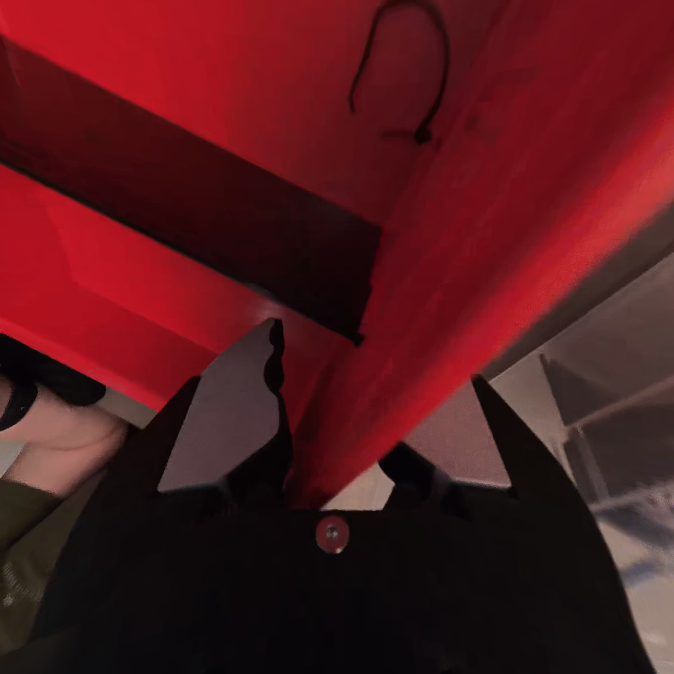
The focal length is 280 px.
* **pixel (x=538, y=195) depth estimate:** 0.034 m
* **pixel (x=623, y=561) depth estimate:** 0.076 m
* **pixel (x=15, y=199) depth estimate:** 0.149 m
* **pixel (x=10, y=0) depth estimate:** 0.108 m
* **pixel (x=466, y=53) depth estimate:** 0.086 m
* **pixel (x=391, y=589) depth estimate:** 0.044 m
